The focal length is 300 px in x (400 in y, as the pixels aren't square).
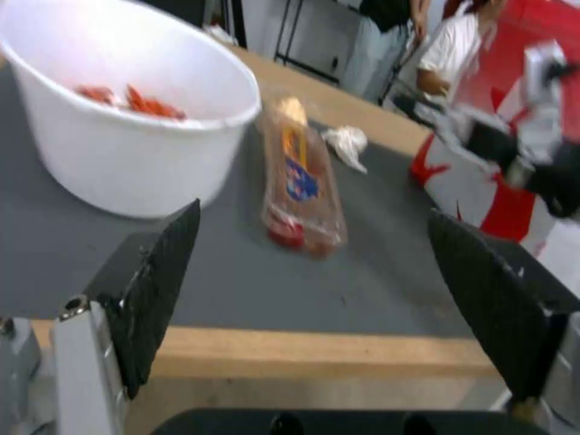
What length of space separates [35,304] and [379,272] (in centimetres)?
33.5

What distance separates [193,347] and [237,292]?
5.6 cm

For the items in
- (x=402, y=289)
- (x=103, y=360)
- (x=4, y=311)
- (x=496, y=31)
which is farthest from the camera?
(x=496, y=31)

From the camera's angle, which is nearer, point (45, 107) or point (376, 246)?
point (45, 107)

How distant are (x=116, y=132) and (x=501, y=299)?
0.240 metres

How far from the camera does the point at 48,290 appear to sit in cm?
21.0

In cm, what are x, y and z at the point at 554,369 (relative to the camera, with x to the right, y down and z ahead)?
(6.7, 2.9, 7.3)

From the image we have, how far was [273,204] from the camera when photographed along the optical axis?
30.9cm

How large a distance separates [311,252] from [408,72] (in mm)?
2146

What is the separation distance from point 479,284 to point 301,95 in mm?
633

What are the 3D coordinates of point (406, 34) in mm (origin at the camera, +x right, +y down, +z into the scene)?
(838, -991, 2098)

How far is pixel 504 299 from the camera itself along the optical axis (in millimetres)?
86

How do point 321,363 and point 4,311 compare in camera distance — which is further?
point 321,363

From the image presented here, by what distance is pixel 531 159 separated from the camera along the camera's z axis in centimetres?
29.3

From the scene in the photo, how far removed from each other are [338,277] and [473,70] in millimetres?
360

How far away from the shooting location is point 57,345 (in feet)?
0.214

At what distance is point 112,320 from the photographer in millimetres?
74

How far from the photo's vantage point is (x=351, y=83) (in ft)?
7.154

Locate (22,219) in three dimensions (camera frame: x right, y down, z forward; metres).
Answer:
(-0.219, 0.001, 0.236)

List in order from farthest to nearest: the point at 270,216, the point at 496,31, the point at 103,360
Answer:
the point at 496,31
the point at 270,216
the point at 103,360

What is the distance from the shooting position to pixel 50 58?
290 mm

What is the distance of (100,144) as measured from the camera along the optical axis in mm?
222
